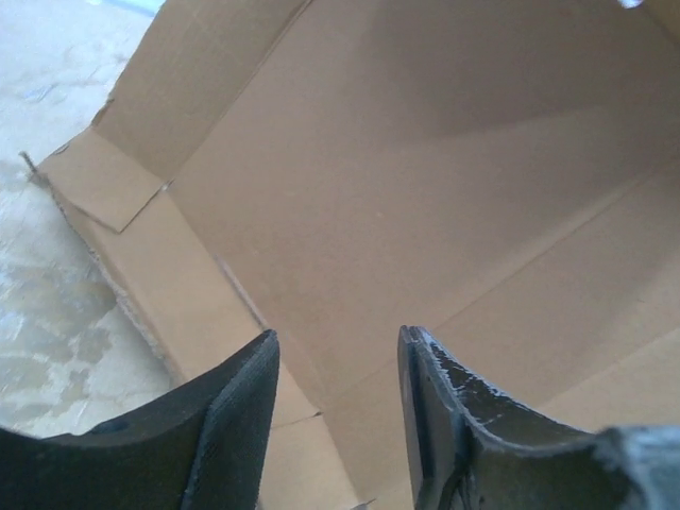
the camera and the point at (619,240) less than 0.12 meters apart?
No

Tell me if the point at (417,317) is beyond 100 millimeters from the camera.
Yes

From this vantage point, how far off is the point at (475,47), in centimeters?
21.1 centimeters

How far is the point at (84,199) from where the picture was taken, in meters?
0.253 meters

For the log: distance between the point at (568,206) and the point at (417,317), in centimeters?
9.3 centimeters

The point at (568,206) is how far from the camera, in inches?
8.0 inches

